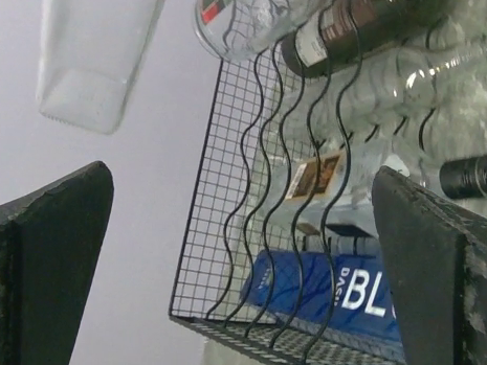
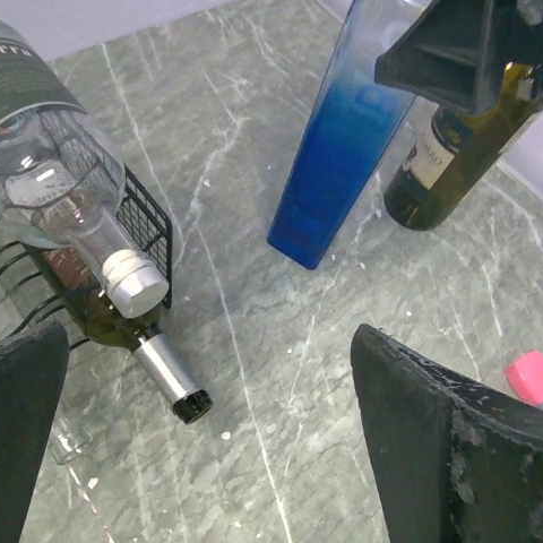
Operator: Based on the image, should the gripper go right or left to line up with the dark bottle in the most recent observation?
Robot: left
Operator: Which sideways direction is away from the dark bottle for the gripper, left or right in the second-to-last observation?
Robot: left
